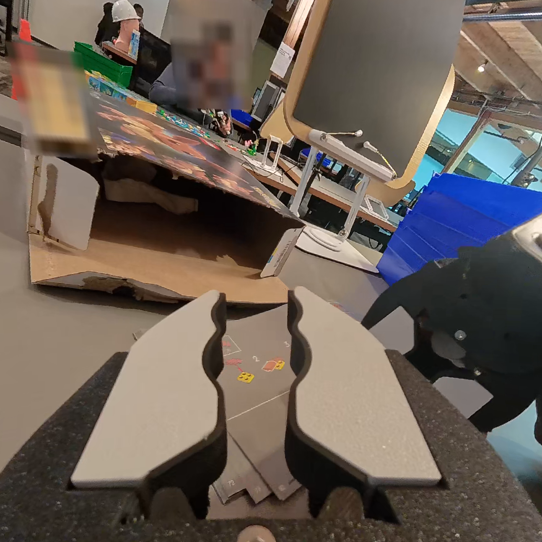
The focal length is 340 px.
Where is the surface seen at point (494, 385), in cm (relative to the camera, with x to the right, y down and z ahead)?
(12.5, 6.6, 18.7)

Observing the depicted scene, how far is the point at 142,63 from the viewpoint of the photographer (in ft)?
11.079

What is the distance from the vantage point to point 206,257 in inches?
14.89

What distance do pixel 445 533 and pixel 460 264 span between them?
0.578 feet

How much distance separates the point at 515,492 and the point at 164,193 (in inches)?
16.87

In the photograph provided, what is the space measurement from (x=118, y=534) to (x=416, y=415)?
0.062 m

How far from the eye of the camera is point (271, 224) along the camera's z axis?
1.416ft

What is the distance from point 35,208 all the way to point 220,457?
0.877ft

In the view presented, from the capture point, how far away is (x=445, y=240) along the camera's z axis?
0.553 metres

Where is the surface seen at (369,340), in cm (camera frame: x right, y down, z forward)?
(2.9, 2.1, 9.8)

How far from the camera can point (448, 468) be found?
0.061 meters

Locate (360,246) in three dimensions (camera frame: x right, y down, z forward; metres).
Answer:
(0.211, -0.049, 0.827)

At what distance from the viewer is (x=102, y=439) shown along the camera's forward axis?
0.064 meters

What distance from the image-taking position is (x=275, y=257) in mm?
390

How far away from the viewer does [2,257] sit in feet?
0.762

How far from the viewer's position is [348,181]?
11.973 ft
